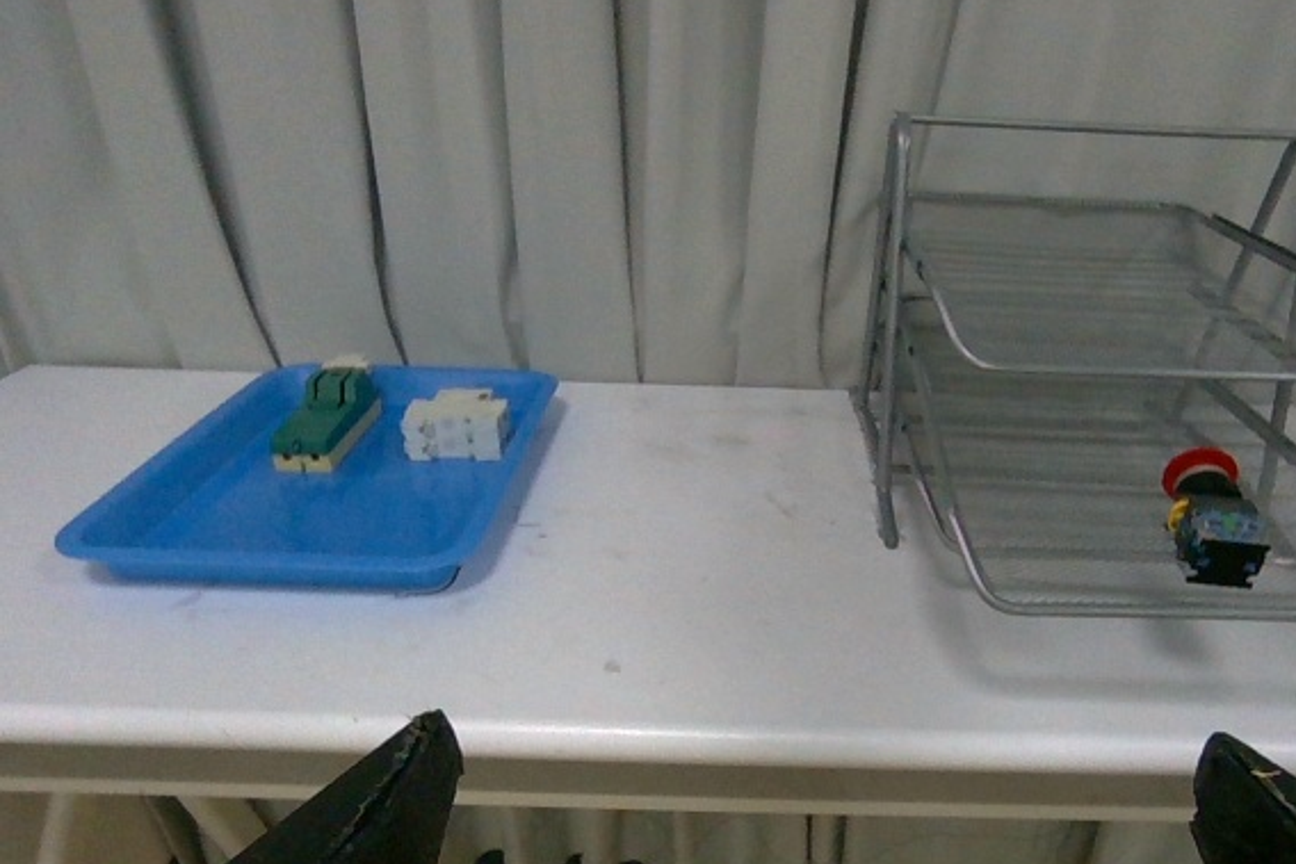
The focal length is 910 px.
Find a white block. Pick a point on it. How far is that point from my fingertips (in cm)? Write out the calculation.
Where the fingertips would meet: at (809, 725), depth ~ 10.2 cm
White block: at (450, 425), depth ~ 69.7 cm
Forward = object depth - fingertip depth = 69.7 - 10.2 = 59.5 cm
Right of the fingertips ~ -22.3 cm
Down from the fingertips ~ -10.4 cm
Distance = sqrt(forward**2 + right**2 + down**2) = sqrt(59.5**2 + (-22.3)**2 + (-10.4)**2) = 64.4 cm
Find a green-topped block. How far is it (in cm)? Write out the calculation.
Position in the image: (329, 413)
Opposite edges: (299, 404), (356, 442)
Apparent span = sqrt((356 - 299)**2 + (442 - 404)**2) = 69 px
Physical span ~ 5.7 cm
Depth = focal length * physical span / apparent span = 910 * 5.7 / 69 = 75.2 cm
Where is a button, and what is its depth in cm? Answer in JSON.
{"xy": [1208, 523], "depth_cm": 43.9}
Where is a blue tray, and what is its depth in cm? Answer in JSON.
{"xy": [252, 523], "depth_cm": 62.6}
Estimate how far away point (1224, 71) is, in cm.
68.9
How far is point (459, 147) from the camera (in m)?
0.725
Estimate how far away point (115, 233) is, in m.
0.787
